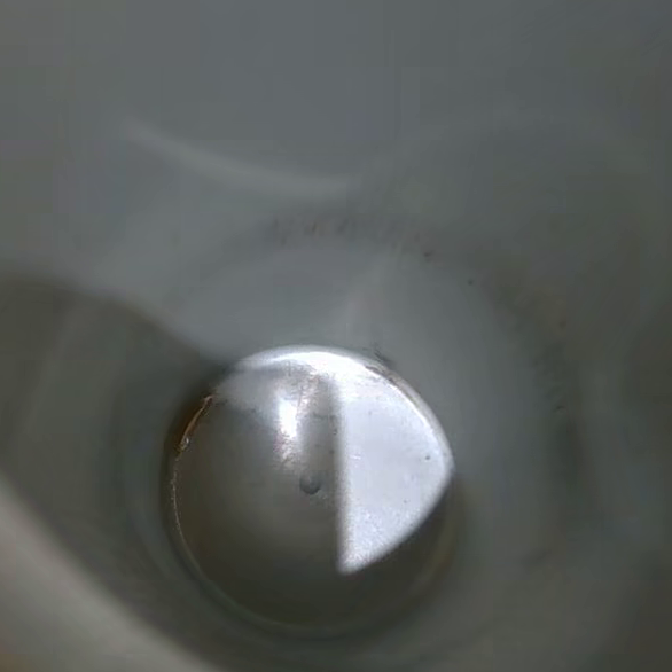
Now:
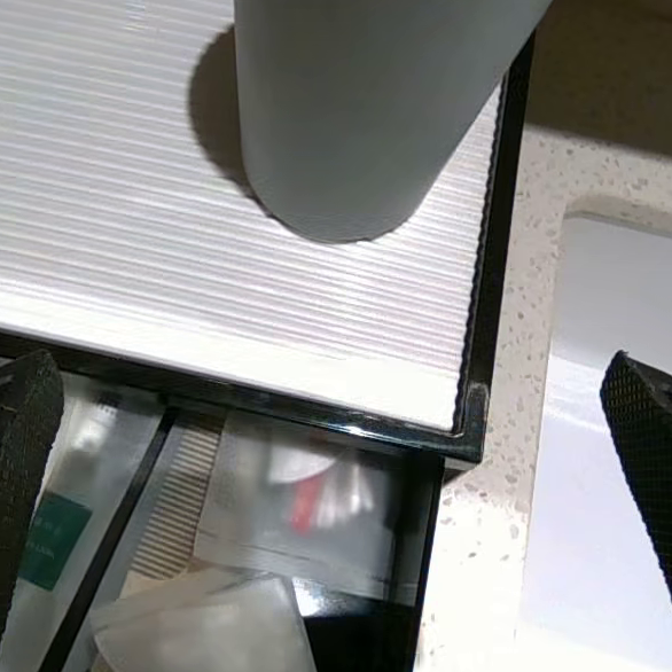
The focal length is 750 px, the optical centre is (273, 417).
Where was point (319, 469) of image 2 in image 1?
out of view
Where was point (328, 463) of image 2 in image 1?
out of view
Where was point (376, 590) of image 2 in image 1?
out of view
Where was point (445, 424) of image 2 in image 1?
out of view
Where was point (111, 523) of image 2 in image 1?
out of view
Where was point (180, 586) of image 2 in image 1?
out of view
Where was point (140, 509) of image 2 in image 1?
out of view
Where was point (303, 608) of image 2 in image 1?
out of view
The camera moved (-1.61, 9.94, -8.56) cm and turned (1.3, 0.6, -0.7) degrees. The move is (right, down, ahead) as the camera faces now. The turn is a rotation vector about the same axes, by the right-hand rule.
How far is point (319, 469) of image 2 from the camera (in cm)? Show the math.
In image 1: out of view, so can't triangulate
Depth: about 24.5 cm
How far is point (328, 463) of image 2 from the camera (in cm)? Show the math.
In image 1: out of view, so can't triangulate
Depth: about 24.6 cm
